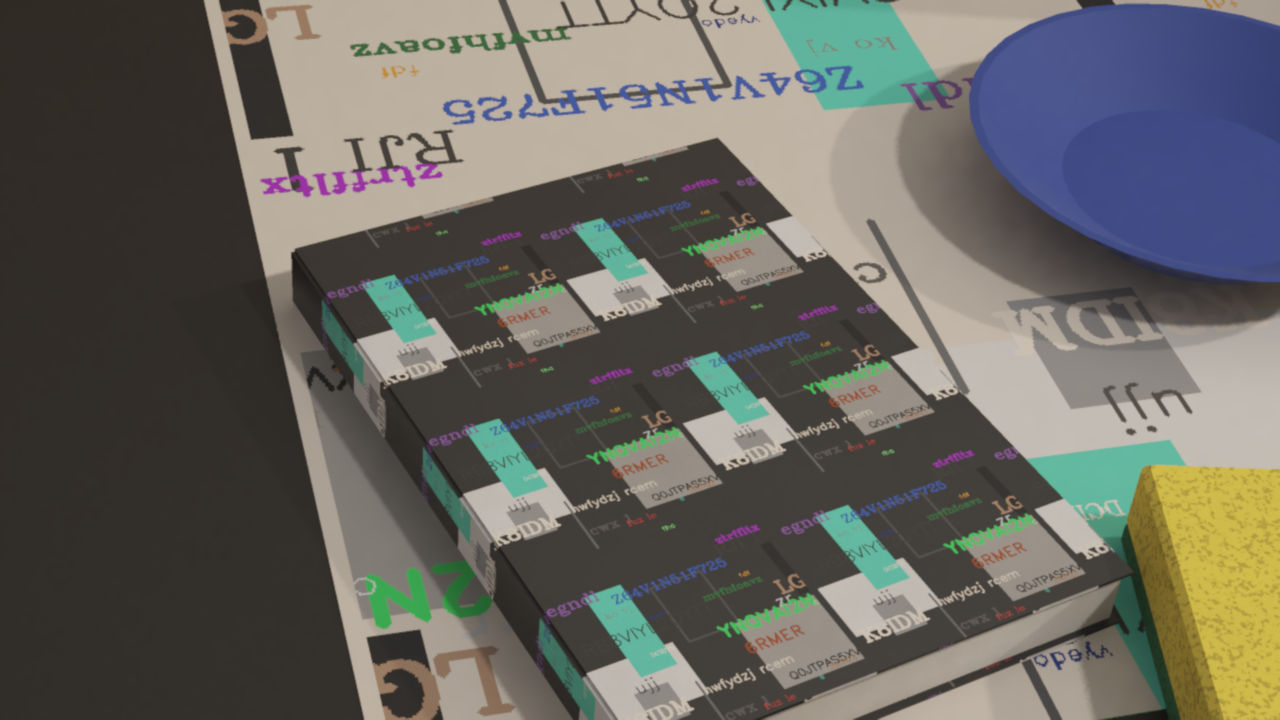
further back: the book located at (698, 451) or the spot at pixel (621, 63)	The spot at pixel (621, 63).
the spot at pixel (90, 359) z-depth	61.4 centimetres.
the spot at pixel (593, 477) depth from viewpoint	56.5 centimetres.
